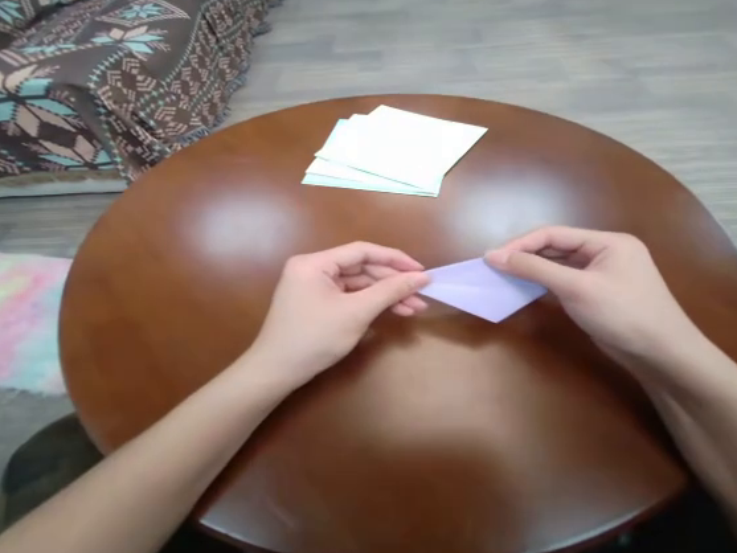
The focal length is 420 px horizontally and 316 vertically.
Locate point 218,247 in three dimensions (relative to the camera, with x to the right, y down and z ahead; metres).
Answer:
(-0.152, -0.041, 0.419)

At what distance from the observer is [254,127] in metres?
0.498

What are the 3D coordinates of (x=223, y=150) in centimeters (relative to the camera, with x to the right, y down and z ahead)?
(-17.9, -20.7, 48.2)

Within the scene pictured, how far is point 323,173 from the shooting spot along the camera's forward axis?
441 mm

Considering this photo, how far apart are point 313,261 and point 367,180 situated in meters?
0.211

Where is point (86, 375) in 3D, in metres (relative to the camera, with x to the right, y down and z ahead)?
(-0.216, 0.099, 0.334)

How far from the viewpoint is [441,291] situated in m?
0.285

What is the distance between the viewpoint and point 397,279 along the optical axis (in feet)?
0.894

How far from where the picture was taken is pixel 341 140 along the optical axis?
1.534 feet

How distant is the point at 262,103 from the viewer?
160.7 centimetres

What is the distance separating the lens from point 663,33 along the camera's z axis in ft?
6.056

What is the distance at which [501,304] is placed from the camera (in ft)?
0.924

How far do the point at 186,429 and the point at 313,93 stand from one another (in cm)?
175.5

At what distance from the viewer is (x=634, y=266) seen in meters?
0.244
